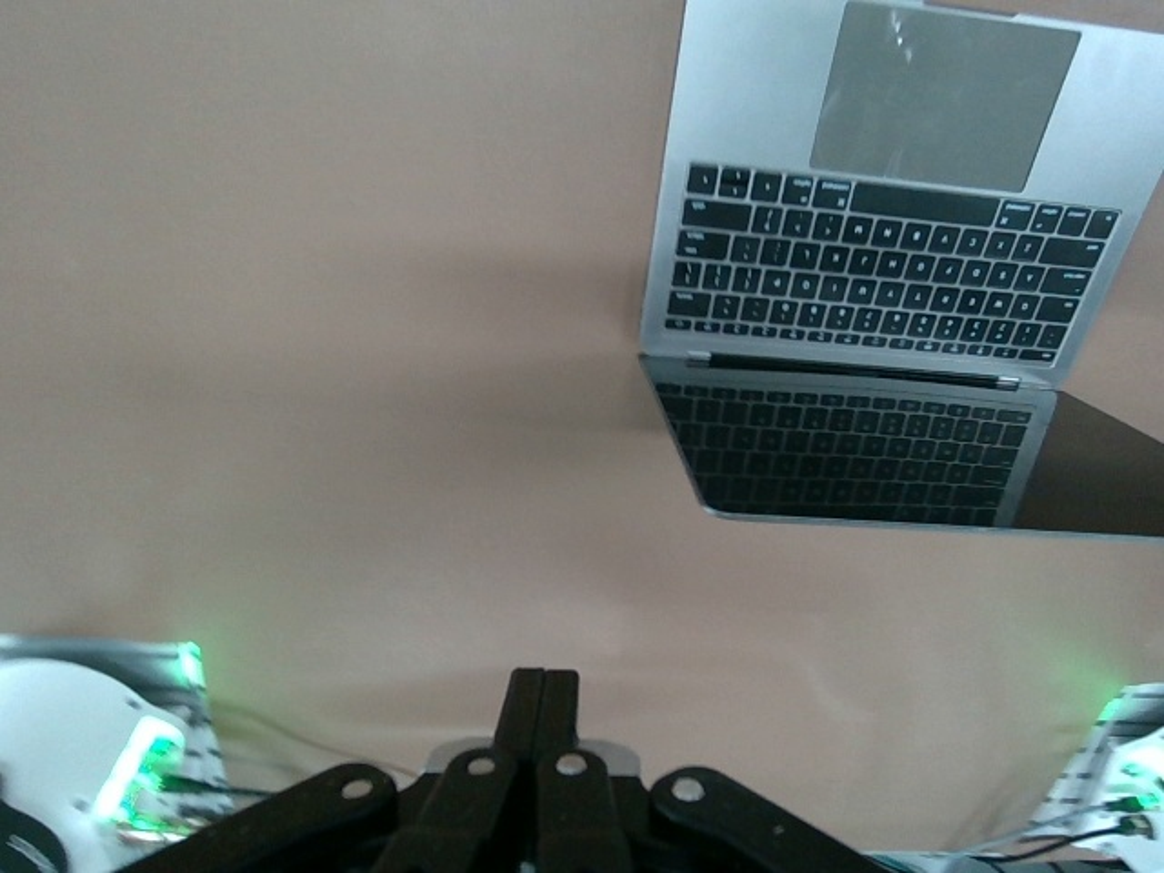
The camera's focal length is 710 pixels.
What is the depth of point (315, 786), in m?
0.11
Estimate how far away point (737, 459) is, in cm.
32.2
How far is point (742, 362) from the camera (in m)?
0.46
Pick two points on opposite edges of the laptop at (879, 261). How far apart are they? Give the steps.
Physical size ≈ 30.3 cm
Endpoints: (651, 252), (1116, 271)
Size in the image = √((1116 - 651)² + (271 - 252)²) = 465 px
